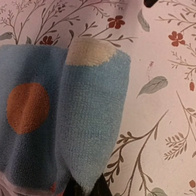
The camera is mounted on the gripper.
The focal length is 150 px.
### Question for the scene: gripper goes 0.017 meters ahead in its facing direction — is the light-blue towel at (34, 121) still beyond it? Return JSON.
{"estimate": true}

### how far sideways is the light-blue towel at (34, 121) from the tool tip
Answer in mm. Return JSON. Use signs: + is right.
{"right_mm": -39}

